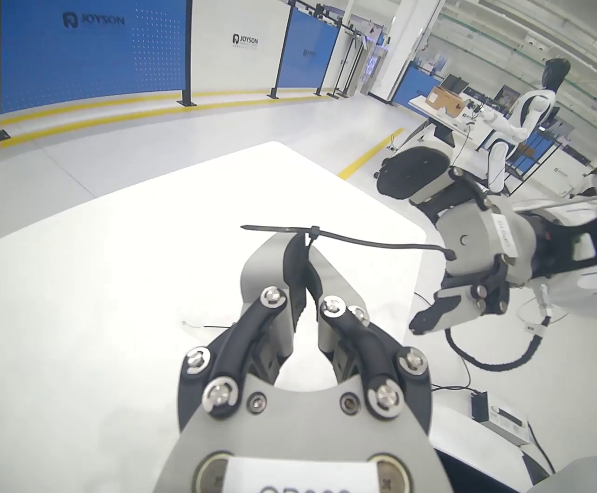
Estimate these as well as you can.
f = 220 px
Is point <508, 125> nearer the camera than point <172, 90> is? Answer: yes
Estimate depth: point <421, 24>. Report lengths in m. Answer: Its depth is about 4.13 metres.
Could you estimate how far point <178, 134> is from the camera? Report lengths in m. Answer: Maybe 1.81 metres.
Work out how far point <116, 470> is from the camera's viewpoint. Report lengths in m. Answer: Its depth is about 0.19 metres.
How far off is point <102, 233> from whoever took this picture? Report lengths in m. Answer: That's 0.34 metres.
From the viewpoint of this shot, is point <385, 254> under 1 metre away? Answer: yes
Between point <385, 254> and point <421, 24>, how far is it? Report lengths in m. Answer: approx 6.15 metres
Based on this photo, what's the distance between point <508, 125> and point <172, 90>? Report lengths in m. Answer: ~2.98 metres
